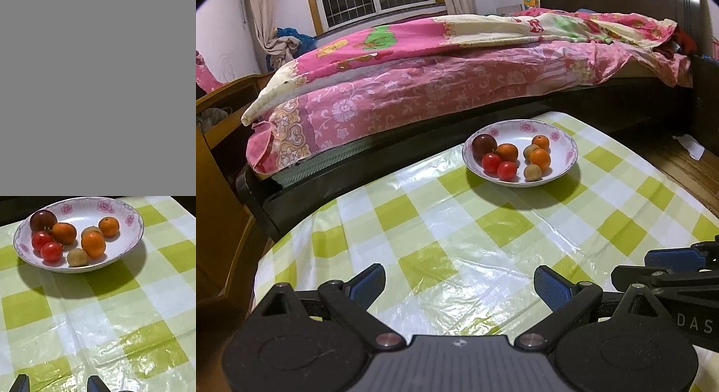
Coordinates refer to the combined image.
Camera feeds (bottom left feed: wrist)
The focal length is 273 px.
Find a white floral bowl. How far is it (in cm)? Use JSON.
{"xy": [115, 211], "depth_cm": 40.0}
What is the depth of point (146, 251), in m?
0.361
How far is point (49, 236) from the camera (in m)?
0.372
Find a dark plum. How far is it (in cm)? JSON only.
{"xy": [43, 220], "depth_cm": 38.3}
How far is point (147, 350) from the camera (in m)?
0.262
